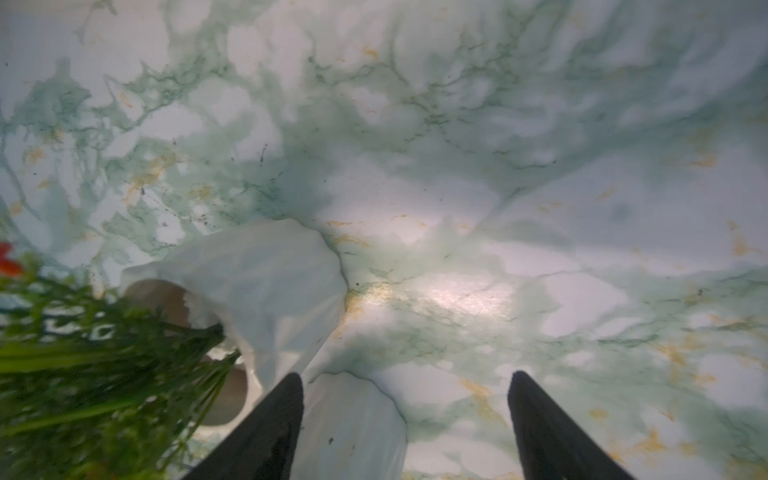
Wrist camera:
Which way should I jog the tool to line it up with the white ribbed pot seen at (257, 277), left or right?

From what I can see, left.

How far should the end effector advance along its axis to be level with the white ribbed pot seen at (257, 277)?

Approx. 0.043 m.

